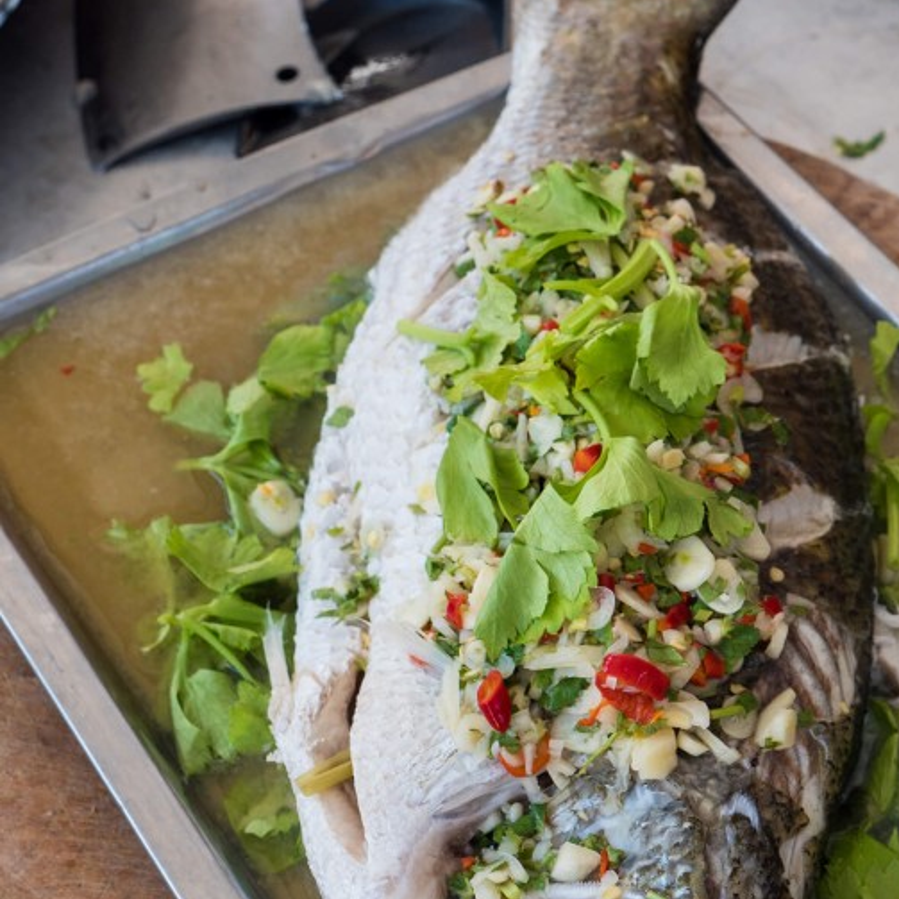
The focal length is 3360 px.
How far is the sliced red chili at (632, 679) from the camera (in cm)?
102.5
